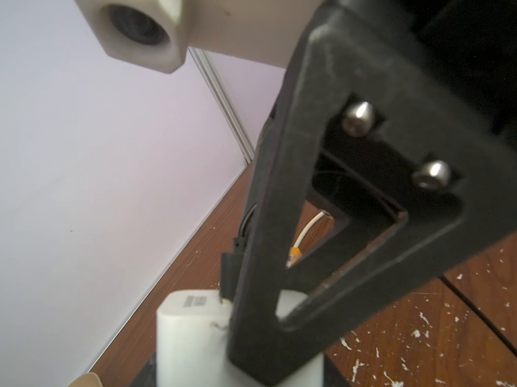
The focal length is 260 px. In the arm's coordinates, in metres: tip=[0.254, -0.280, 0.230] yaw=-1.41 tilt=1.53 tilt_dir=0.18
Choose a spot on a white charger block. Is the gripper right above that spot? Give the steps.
White charger block: pixel (198, 356)
Spot straight below the gripper: (237, 358)
Error right in the picture ≈ 0.006 m, after correcting for the viewing angle (in raw pixels, the point is left of the landing spot)
Error up in the picture ≈ -0.018 m
Picture right, in the arm's axes = (cos(yaw), sin(yaw)) = (cos(-1.41), sin(-1.41)) = (0.160, -0.987)
Picture up, in the arm's axes = (-sin(yaw), cos(yaw)) = (0.987, 0.160)
Move = error right × picture right + error up × picture up = 0.006 × (0.160, -0.987) + (-0.018) × (0.987, 0.160) = (-0.017, -0.009) m
Goal = tip + move = (0.254, -0.280) + (-0.017, -0.009) = (0.237, -0.289) m
Distance to move = √((-0.017)² + (-0.009)²) = 0.019 m
Lined up (within 0.02 m)? 0.019 < 0.02, so yes
